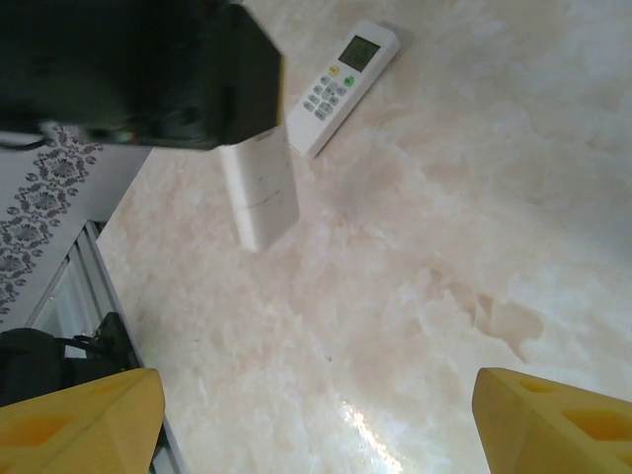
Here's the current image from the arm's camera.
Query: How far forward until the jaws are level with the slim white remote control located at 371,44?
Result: 0.309 metres
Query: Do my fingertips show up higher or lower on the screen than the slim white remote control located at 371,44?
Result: Lower
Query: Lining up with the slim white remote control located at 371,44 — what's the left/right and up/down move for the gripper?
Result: Right by 0.049 metres / up by 0.080 metres
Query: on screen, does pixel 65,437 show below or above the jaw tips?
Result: Below
